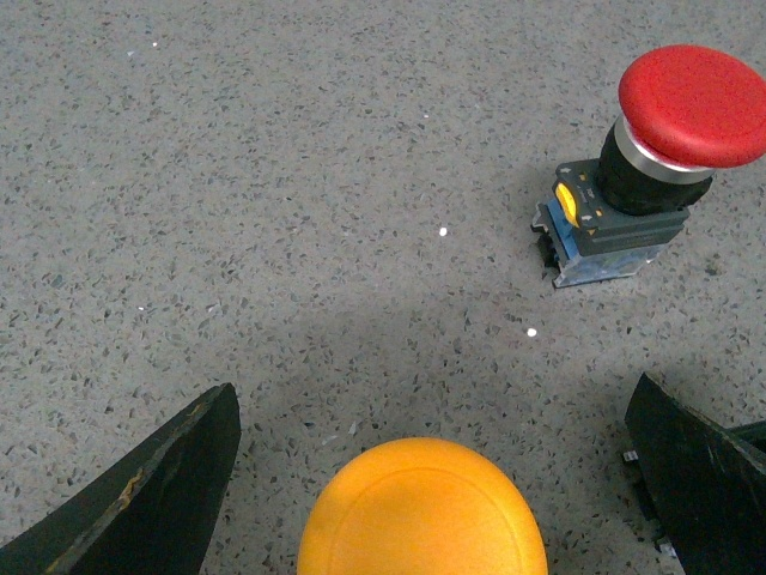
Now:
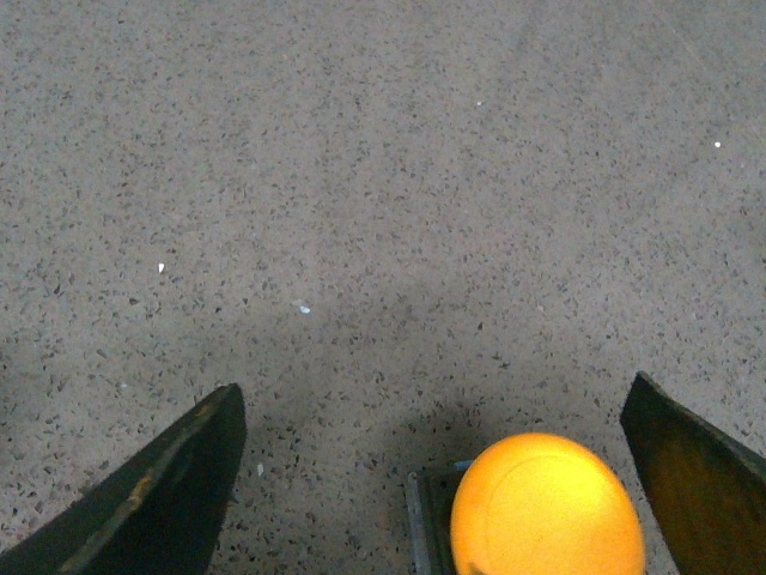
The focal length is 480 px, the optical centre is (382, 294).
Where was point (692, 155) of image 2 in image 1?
out of view
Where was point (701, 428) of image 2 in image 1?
on the gripper
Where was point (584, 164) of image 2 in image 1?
out of view
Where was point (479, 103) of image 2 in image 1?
out of view
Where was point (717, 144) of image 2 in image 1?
out of view
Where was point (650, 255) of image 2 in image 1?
out of view
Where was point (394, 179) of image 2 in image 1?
out of view
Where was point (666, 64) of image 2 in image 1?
out of view
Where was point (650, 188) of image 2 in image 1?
out of view
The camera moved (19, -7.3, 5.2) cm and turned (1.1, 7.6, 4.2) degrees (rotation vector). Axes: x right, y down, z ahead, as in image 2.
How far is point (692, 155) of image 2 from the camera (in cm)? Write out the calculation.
Match in image 1: out of view, so can't triangulate
Depth ~ 25.6 cm
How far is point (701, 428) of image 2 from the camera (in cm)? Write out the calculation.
Match in image 1: it moves with the camera, so can't triangulate
Depth ~ 8.3 cm
